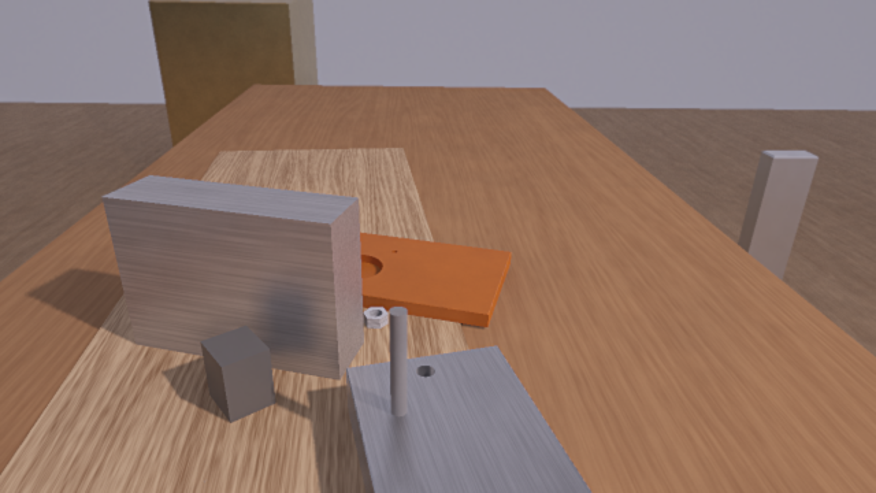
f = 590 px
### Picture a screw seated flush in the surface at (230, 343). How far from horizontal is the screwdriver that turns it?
90 deg

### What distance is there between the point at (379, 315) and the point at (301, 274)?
8.4 cm

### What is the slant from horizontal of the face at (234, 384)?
90 deg

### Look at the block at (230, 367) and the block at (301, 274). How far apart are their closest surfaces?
0.9 cm

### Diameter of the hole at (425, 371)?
0.9 cm

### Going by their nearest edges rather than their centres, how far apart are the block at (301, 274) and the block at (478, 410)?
2.3 cm

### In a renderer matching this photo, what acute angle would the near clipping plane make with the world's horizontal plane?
65 deg

